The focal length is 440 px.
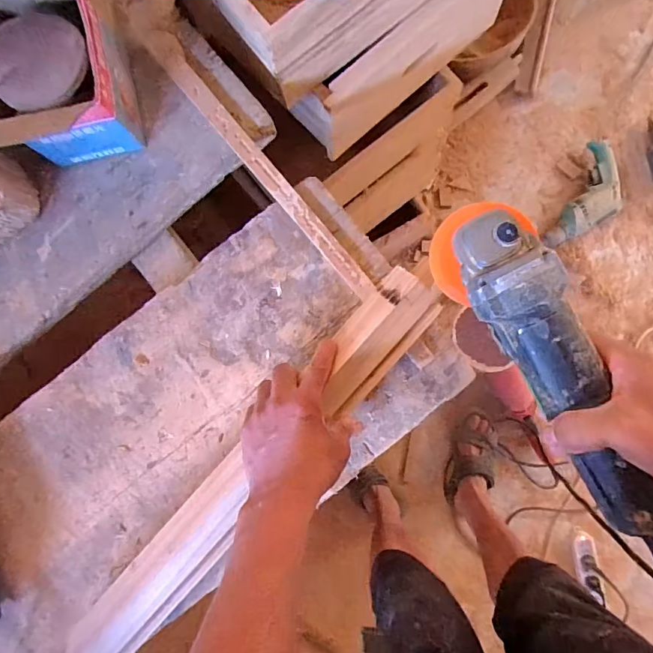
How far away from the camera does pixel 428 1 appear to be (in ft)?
1.914

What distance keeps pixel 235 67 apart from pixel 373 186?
0.304m

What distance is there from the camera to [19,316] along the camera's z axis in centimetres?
53.4

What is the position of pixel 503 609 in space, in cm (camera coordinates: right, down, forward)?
(30.2, 48.4, 75.0)

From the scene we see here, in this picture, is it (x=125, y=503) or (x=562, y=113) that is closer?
(x=125, y=503)

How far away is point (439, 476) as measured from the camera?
1.140 m

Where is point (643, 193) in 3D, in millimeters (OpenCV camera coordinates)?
(828, -346, 1148)

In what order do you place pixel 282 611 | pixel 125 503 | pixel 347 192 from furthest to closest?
pixel 347 192 > pixel 125 503 > pixel 282 611

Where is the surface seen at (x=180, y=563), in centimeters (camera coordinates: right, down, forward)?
(-14.4, 23.4, 43.7)

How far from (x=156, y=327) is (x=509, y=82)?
1.118m

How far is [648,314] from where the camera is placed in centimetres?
113.1

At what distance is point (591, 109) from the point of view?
115.2 centimetres

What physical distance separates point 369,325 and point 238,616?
25.7 cm

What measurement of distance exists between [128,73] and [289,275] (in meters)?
0.309

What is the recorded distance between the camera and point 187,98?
52.2 cm

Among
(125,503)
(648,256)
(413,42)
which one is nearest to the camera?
(125,503)

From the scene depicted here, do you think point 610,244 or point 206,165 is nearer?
point 206,165

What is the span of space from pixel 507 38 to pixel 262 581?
127.1cm

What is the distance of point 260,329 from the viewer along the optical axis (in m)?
0.511

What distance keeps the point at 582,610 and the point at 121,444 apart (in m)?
0.643

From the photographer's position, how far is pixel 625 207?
1146 mm

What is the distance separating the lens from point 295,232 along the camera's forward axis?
503 mm

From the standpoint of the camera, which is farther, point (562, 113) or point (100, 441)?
point (562, 113)
